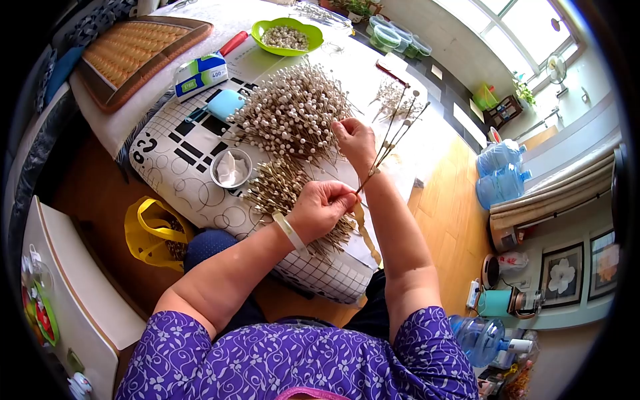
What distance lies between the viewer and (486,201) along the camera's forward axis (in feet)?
3.963

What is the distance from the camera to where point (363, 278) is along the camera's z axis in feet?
1.363

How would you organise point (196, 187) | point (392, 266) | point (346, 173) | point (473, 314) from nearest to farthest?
point (392, 266) → point (196, 187) → point (346, 173) → point (473, 314)

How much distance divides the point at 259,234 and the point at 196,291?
123 mm

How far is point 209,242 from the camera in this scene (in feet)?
0.980

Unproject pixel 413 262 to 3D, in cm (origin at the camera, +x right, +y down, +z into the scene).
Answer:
(15.1, 10.2, 28.1)

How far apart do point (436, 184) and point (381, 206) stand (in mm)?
990

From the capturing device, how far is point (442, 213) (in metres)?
1.041

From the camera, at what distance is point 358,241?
0.430m

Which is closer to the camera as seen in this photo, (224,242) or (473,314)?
(224,242)

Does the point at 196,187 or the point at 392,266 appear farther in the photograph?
the point at 196,187

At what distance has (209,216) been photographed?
0.366m

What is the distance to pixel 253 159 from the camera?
41.0cm

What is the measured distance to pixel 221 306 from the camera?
23.5 centimetres

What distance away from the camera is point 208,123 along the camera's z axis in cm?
41.8

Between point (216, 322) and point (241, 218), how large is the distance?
7.98 inches

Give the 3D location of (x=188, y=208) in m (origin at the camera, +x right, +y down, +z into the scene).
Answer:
(-0.272, 0.023, 0.374)

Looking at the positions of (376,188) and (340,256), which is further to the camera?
(340,256)

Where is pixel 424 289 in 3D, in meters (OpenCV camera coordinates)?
(0.156, 0.134, 0.244)

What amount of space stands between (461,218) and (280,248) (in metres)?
1.285

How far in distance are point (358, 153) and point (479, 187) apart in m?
1.451

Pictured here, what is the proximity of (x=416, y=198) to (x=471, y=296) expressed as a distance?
2.527 feet

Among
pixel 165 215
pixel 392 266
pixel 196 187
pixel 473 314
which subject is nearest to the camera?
pixel 392 266
